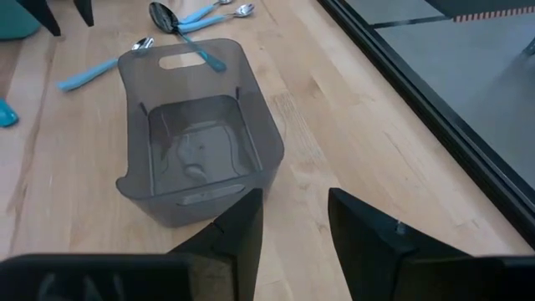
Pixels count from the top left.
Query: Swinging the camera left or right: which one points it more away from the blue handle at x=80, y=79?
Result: right
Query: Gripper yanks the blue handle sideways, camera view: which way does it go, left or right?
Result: right
